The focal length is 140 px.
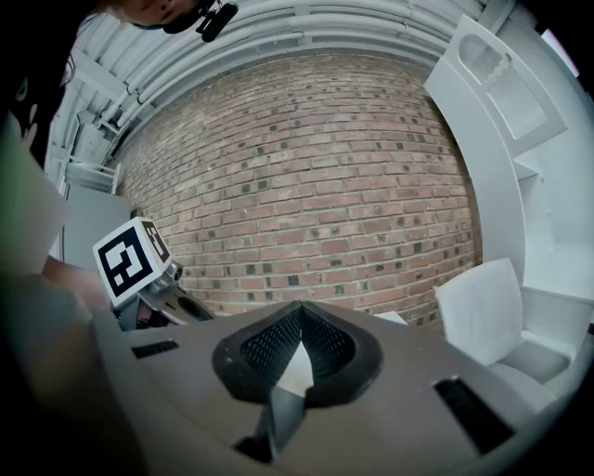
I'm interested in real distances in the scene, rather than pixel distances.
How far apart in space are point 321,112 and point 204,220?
78.7cm

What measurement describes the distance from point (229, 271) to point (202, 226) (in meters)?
0.263

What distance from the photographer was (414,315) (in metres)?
0.479

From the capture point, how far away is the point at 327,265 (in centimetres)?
53.5

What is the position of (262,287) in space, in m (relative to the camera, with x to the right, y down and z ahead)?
(-0.159, 0.224, 0.563)

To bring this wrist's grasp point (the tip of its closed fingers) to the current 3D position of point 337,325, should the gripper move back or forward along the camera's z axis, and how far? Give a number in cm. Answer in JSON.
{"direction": "back", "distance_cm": 3.7}

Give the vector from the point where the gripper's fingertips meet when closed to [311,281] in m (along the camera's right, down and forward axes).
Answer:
(0.053, 0.131, 0.433)

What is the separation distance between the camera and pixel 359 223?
1.726 feet

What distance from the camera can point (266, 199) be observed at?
572 millimetres

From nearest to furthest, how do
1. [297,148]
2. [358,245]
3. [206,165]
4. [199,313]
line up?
[199,313] → [358,245] → [297,148] → [206,165]

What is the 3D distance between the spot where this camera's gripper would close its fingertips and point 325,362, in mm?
51

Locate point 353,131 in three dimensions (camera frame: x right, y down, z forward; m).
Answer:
(0.247, -0.477, 0.542)

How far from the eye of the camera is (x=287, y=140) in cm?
57.4

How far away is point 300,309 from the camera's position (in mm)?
99

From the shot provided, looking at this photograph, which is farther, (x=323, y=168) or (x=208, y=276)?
(x=208, y=276)

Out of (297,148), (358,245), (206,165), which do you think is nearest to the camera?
(358,245)

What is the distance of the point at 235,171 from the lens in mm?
597

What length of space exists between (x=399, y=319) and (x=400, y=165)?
633 mm

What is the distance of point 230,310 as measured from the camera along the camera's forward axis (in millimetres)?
577

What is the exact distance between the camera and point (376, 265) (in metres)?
0.512

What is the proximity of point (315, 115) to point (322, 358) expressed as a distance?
828 millimetres

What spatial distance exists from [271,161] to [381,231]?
55.6 centimetres

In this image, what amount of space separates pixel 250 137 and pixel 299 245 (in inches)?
23.09

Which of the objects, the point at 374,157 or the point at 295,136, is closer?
the point at 374,157

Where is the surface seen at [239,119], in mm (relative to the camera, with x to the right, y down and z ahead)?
(-330, -637, 613)

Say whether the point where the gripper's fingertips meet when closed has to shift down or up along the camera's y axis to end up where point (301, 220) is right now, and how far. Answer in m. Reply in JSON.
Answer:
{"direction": "up", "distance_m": 0.109}

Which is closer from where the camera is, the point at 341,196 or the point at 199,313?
the point at 199,313
